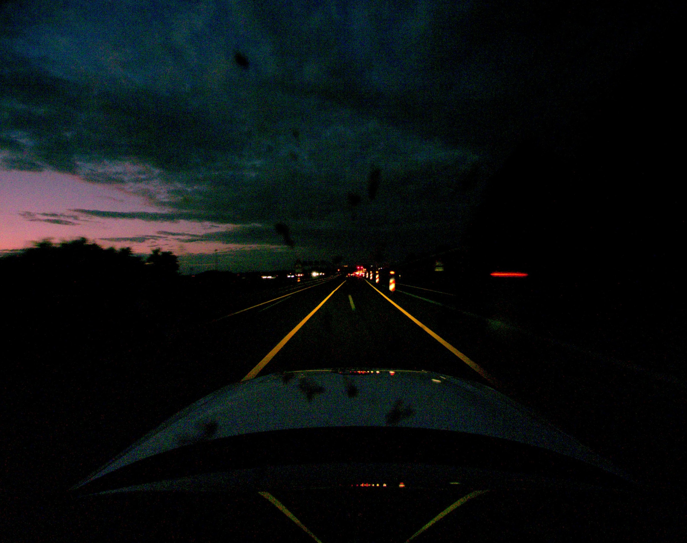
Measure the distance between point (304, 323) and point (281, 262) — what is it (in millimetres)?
20828

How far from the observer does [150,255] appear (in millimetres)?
56950

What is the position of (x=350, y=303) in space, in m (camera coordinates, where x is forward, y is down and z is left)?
(12.11, 1.56, -0.12)

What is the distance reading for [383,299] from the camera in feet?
44.5

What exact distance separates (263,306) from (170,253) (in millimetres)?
58326

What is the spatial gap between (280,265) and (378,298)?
1609 cm

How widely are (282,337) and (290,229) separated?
22727mm

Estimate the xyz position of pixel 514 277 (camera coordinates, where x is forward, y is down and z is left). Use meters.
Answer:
(18.19, 0.56, -11.73)

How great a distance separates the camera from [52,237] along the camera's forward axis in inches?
1504

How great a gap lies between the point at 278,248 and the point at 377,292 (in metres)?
13.6

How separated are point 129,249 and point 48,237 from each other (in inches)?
720

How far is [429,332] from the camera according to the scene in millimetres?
6328

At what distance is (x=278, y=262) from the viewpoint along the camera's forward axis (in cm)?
2724

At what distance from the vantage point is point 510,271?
19.3 metres

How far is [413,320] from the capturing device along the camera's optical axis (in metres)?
7.82

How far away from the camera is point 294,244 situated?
2770 cm

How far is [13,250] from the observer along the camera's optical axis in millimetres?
28052

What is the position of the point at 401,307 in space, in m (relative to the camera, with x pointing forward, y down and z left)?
(10.37, 1.51, -2.16)
